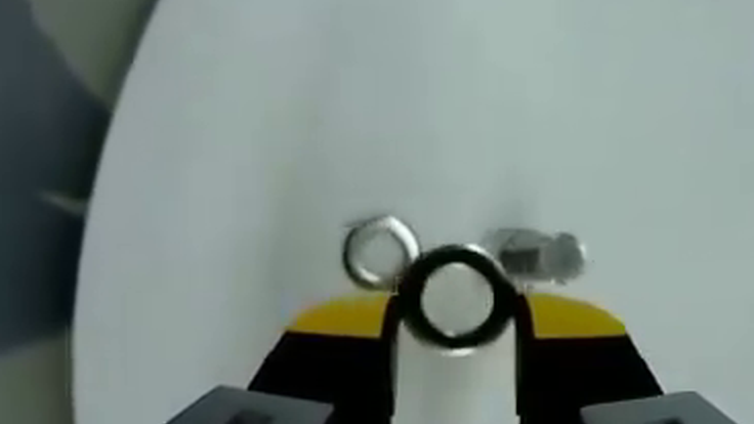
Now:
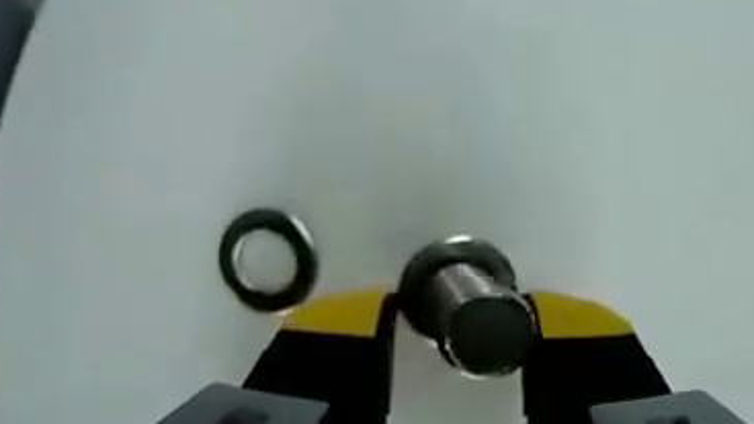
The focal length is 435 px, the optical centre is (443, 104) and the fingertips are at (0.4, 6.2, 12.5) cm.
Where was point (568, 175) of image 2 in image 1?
[562, 196]
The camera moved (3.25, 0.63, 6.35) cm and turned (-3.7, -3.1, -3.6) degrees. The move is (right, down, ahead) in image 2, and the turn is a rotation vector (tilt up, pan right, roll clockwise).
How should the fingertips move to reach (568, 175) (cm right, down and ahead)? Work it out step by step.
In image 1: (562, 196)
Lens distortion: too large to triangulate
Estimated depth ≈ 14.3 cm
Right of the camera ≈ 4.3 cm
Down from the camera ≈ 2.4 cm
From the fingertips = (right, down, depth) - fingertips = (4.3, 2.4, 14.3) - (0.4, 6.2, 12.5) = (3.9, -3.8, 1.8) cm
Is that point where the fingertips would close? no
